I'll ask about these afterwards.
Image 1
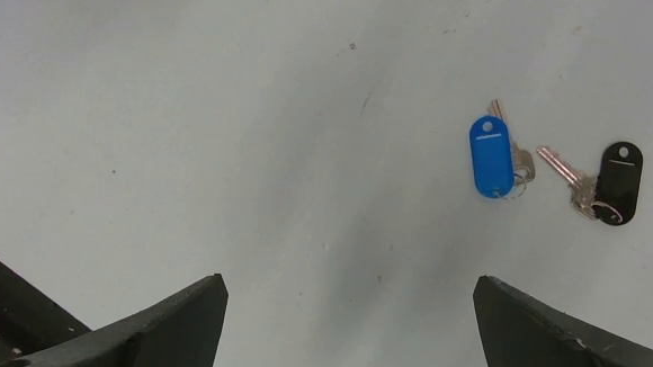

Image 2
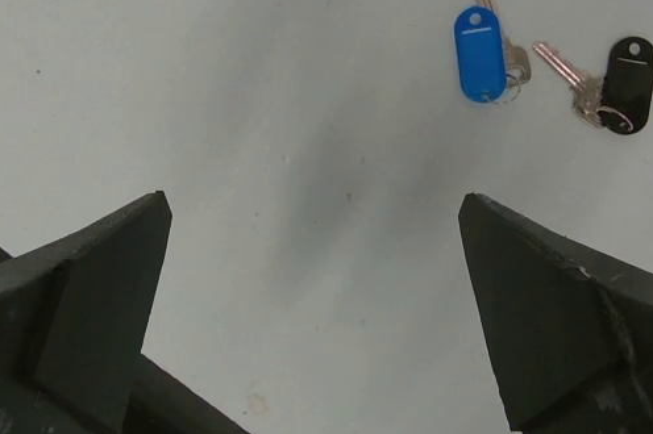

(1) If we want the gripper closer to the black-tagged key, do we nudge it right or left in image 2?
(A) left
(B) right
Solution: (B) right
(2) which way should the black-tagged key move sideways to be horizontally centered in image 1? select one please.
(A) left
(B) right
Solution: (A) left
